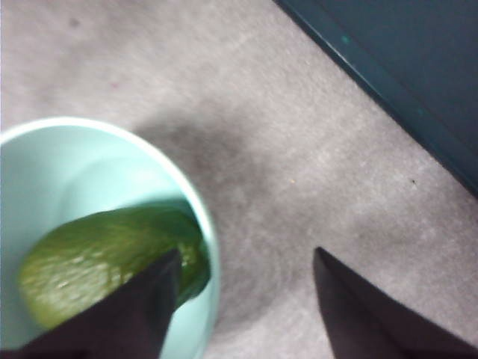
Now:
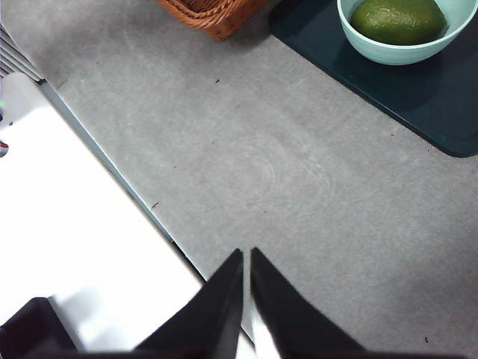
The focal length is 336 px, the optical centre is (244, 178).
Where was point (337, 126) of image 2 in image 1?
[305, 152]
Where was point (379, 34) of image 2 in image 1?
out of view
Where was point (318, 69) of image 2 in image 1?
[279, 11]
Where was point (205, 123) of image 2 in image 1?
hidden
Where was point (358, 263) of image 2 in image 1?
out of view
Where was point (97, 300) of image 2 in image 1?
out of view
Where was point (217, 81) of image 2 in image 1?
[72, 23]
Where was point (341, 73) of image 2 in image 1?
[326, 29]
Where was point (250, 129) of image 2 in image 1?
hidden
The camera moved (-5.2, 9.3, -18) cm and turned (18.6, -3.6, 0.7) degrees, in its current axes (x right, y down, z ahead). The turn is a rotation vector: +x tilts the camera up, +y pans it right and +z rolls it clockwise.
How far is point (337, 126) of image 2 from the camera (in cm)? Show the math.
Same point in image 1: (305, 152)
Lens distortion: small
Corrected for the turn = (305, 152) rotated by (-18.6, 3.6, -0.7) degrees = (330, 262)
Parallax in y = 262 - 126 = 136 px
Pixels from centre = 262 - 178 = 84 px
Depth = (focal length * move down - pixels from centre * move ahead) / parallax = (336 * 9.3 - 84 * (-18)) / 136 = (3124.8 - (-1512)) / 136 = 4636.8 / 136 = 34.1 cm
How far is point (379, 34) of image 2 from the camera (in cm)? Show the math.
Same point in image 1: out of view, so can't triangulate
Estimated depth: about 31.4 cm
